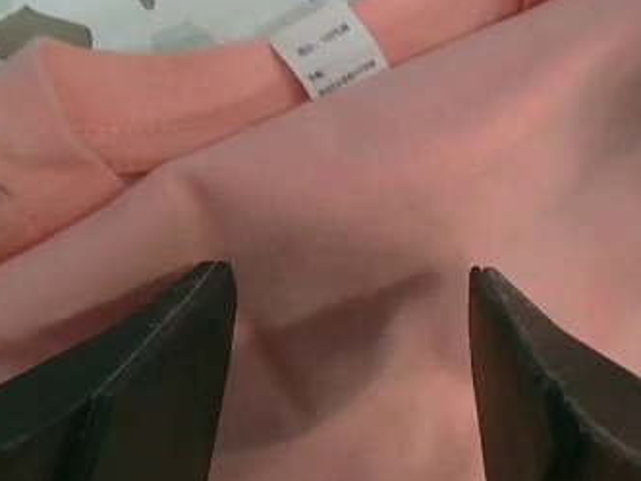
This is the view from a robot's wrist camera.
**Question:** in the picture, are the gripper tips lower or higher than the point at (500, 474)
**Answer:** The gripper tips are higher in the picture.

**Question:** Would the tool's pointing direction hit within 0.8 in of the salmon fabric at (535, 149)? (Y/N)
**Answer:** N

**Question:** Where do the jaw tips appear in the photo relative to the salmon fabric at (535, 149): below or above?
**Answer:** The jaw tips appear below the salmon fabric at (535, 149) in the photo.

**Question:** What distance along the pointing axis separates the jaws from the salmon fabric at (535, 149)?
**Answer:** Around 4.5 cm to go.

